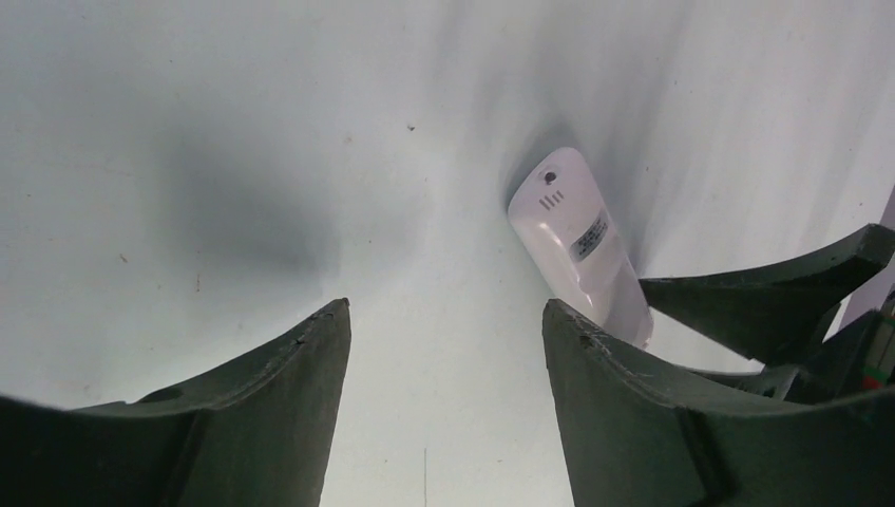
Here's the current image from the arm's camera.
1. Do we move right or left to line up with the remote control at (575, 238)?
Right
2. What is the forward (approach-axis) distance from the jaw tips to the remote control at (575, 238) (inches)?
Around 2.1 in
